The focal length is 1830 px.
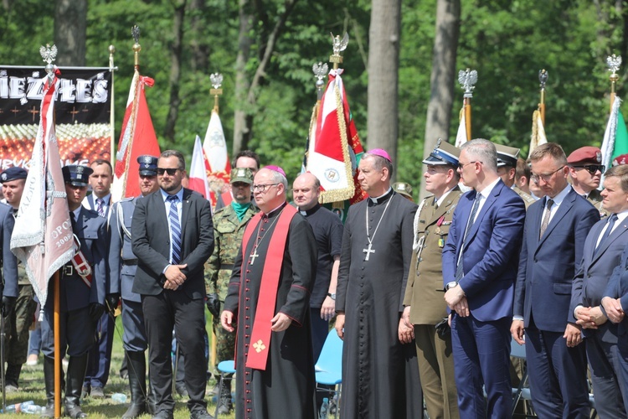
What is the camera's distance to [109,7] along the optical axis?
50.7 m

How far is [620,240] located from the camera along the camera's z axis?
38.3 ft

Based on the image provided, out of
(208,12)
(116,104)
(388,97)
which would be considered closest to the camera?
(388,97)

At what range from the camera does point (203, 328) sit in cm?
1576

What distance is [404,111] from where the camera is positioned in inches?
2299

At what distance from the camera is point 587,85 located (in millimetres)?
48719

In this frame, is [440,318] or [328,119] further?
[328,119]

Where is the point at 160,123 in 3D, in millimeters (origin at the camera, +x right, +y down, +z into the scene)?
(-5212, -2911, 62094)

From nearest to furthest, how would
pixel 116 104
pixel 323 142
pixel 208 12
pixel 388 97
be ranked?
pixel 323 142 < pixel 388 97 < pixel 208 12 < pixel 116 104

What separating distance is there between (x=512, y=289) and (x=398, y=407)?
167 cm

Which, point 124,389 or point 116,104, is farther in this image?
point 116,104

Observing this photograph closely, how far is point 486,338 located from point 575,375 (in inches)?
24.8

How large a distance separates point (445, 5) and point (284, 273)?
2012 cm

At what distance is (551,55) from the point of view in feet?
168

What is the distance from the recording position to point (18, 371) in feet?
65.1

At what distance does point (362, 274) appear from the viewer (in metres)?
13.9

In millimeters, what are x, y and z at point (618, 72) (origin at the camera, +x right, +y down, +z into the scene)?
(7264, -3267, 43687)

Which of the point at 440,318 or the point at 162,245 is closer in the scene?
the point at 440,318

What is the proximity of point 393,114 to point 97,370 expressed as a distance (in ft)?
27.9

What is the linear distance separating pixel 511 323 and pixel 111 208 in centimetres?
601

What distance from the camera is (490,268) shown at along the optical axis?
1212 centimetres

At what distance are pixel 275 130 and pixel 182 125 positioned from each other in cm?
1106

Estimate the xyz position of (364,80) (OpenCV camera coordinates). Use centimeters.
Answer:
(134, -341, 4825)
